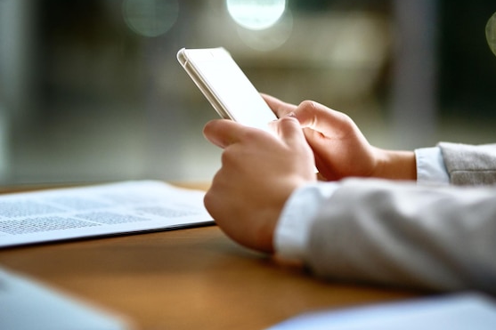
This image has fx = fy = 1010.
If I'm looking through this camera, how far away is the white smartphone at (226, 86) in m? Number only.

0.769

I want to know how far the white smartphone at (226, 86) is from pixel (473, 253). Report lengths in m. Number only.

0.270

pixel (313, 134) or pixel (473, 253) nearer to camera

pixel (473, 253)

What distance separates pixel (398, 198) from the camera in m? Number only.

0.601

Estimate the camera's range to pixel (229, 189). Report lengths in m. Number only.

0.670

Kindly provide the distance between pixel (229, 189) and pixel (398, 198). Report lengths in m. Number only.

0.125

